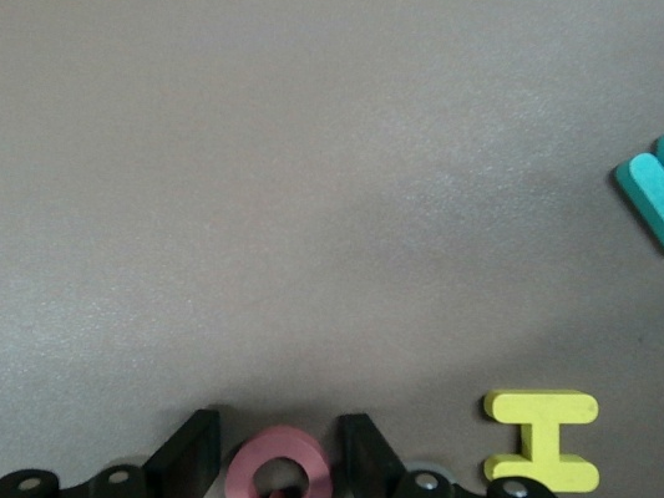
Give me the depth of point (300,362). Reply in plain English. Depth: 15.1 centimetres.
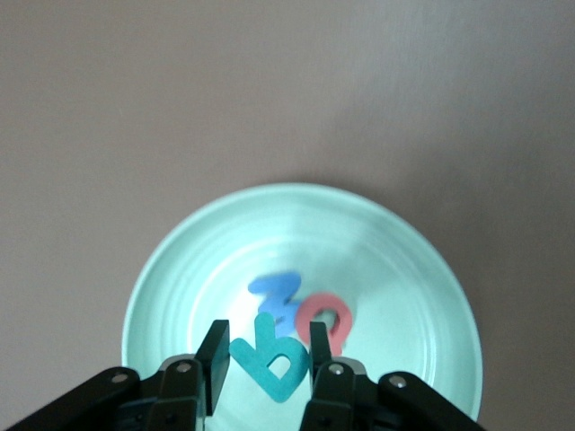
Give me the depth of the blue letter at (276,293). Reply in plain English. Depth: 20.7 centimetres.
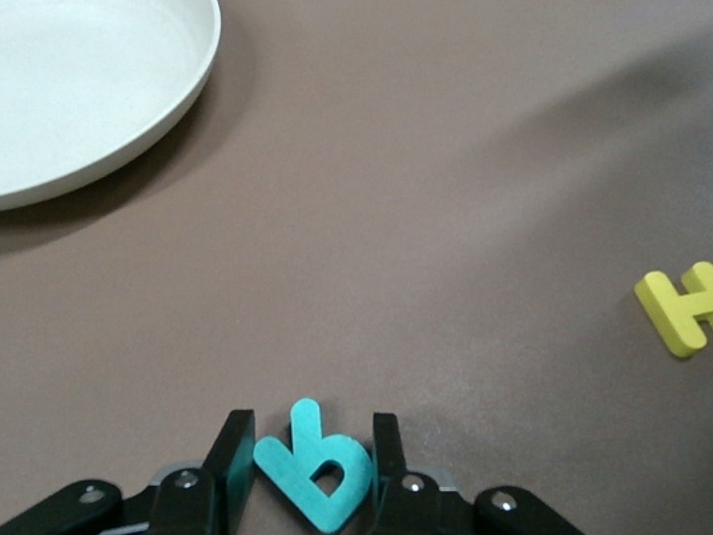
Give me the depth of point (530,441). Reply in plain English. Depth: 16.6 centimetres.
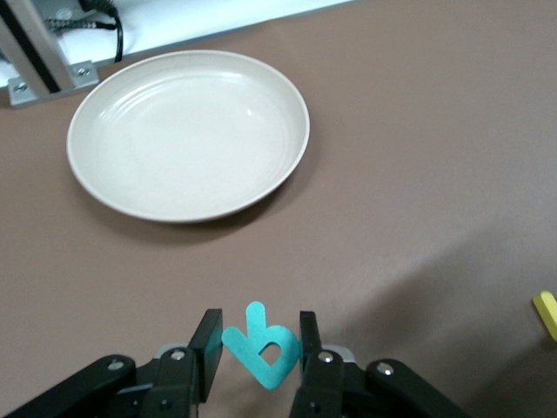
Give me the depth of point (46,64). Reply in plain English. Depth: 30.4 centimetres.
